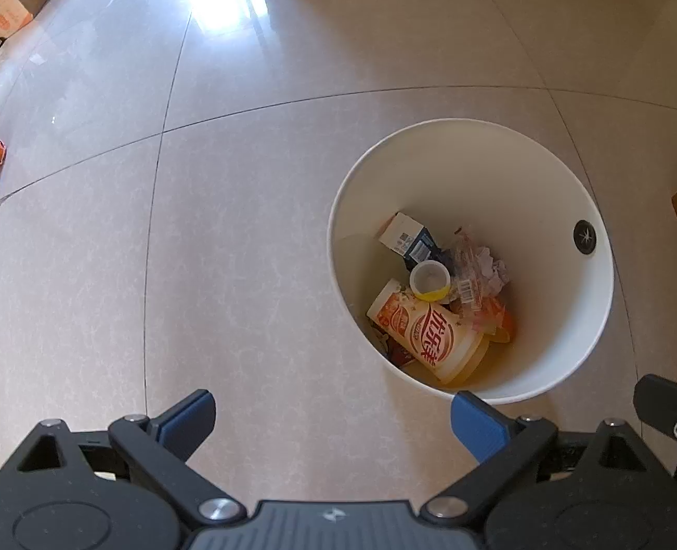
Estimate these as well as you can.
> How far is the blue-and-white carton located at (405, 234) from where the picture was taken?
42.3 cm
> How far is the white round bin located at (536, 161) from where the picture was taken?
31.5 cm
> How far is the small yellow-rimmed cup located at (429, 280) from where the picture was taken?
43.1 cm
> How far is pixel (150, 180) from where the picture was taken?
64.8 cm
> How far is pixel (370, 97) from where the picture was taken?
65.4 cm
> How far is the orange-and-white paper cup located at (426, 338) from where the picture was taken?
41.2 cm
